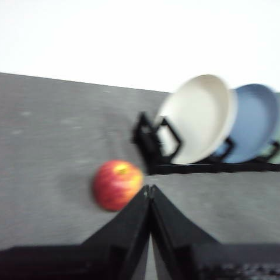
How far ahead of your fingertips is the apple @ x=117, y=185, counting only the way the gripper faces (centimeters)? Still 23.0 cm.
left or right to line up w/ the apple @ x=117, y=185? Left.
